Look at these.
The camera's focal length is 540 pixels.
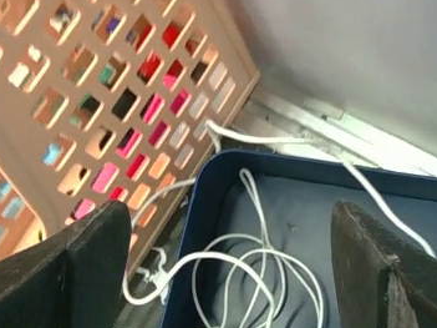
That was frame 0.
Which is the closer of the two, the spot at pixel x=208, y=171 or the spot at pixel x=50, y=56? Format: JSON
{"result": "spot at pixel x=50, y=56"}

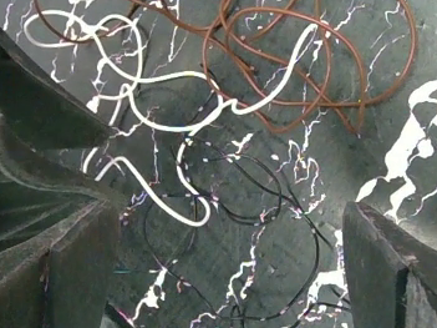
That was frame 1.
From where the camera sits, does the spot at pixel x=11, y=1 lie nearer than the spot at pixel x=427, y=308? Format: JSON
{"result": false}

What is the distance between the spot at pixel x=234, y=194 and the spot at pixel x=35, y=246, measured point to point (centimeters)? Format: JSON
{"result_cm": 18.4}

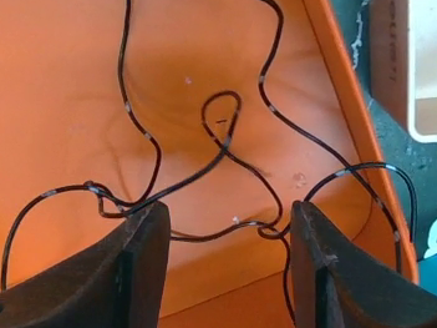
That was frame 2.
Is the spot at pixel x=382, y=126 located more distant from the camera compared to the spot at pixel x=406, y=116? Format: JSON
{"result": true}

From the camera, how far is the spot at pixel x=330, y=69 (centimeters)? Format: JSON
{"result_cm": 18.2}

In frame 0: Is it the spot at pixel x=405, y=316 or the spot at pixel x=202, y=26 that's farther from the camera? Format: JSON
{"result": "spot at pixel x=202, y=26"}

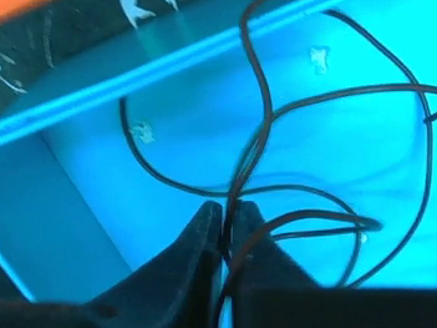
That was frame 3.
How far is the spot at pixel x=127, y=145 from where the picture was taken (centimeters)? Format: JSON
{"result_cm": 19.9}

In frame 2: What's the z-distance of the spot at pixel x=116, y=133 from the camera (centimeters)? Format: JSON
{"result_cm": 19.9}

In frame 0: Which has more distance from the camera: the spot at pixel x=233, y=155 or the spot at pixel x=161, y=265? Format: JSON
{"result": "spot at pixel x=161, y=265"}

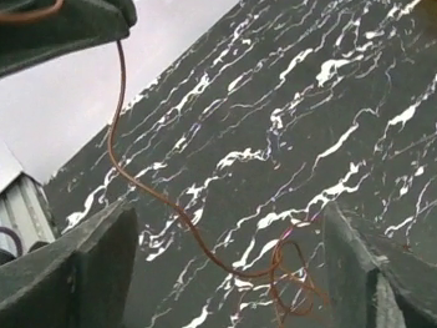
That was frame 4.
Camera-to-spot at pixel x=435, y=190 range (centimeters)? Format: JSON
{"result_cm": 43.3}

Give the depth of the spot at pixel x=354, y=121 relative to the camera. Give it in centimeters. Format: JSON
{"result_cm": 52.8}

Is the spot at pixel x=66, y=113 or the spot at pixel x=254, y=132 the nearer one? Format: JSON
{"result": "spot at pixel x=254, y=132"}

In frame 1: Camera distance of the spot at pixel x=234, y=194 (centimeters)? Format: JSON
{"result_cm": 28.7}

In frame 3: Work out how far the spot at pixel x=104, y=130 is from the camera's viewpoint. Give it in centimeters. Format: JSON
{"result_cm": 19.7}

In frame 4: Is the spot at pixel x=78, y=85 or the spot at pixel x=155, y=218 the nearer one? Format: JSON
{"result": "spot at pixel x=155, y=218"}

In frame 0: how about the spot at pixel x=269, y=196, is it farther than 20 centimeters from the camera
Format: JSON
{"result": true}

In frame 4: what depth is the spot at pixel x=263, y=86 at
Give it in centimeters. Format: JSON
{"result_cm": 63.9}

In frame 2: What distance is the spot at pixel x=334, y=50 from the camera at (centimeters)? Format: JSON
{"result_cm": 14.6}

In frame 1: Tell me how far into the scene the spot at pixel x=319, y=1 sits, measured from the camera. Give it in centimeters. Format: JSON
{"result_cm": 25.4}

